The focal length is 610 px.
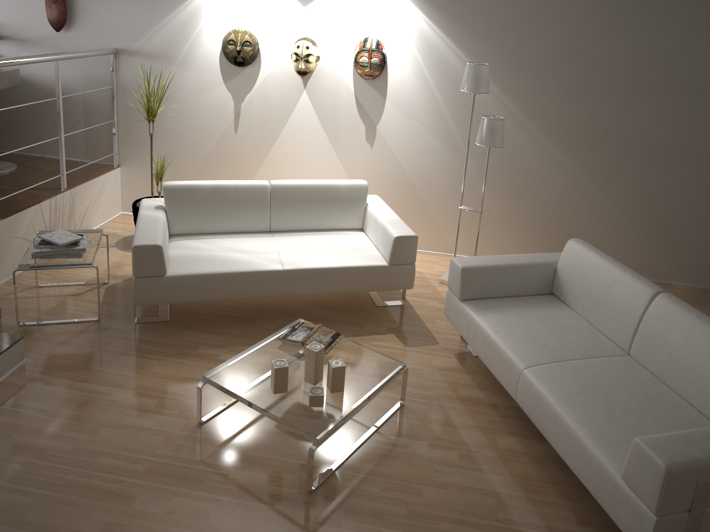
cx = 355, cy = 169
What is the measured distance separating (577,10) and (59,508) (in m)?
4.36

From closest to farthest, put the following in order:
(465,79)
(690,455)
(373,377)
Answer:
(690,455)
(373,377)
(465,79)

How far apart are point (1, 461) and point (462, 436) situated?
2069 mm

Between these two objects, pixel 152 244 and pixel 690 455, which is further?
pixel 152 244

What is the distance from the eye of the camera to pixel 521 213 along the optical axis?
16.4ft

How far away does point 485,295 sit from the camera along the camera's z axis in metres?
3.56

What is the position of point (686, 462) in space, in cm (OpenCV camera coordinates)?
(112, 99, 206)

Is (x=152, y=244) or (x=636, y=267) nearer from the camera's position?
(x=152, y=244)

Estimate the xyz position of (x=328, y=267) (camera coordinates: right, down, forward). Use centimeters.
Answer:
(-17, 63, 386)

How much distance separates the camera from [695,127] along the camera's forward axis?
4608mm

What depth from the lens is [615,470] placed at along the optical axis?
2282 mm

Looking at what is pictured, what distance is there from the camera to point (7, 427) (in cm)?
280

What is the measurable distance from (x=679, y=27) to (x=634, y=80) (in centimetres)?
48

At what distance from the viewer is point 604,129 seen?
4.72 metres

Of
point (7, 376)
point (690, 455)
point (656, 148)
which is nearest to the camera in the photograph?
point (690, 455)

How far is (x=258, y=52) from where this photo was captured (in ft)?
16.5

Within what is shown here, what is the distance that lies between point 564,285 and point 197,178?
10.7ft

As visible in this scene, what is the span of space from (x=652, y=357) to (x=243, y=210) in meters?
2.65

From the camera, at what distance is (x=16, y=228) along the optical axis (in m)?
4.23

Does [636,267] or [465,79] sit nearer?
[465,79]

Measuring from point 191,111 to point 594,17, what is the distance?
132 inches

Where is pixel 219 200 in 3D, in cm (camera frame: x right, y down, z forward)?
(-94, 22, 420)

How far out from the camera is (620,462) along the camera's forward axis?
2311mm
